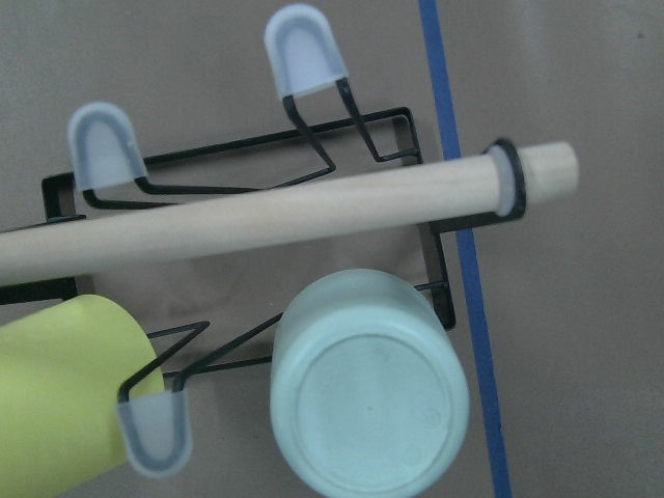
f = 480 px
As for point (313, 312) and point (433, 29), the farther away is point (433, 29).
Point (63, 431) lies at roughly 17 cm from the camera.
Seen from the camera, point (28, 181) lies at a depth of 31 cm.
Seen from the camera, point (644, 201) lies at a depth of 28 cm.
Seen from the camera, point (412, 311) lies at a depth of 15 cm.
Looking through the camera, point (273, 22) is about 14 cm away.
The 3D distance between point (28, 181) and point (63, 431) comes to 20 cm.
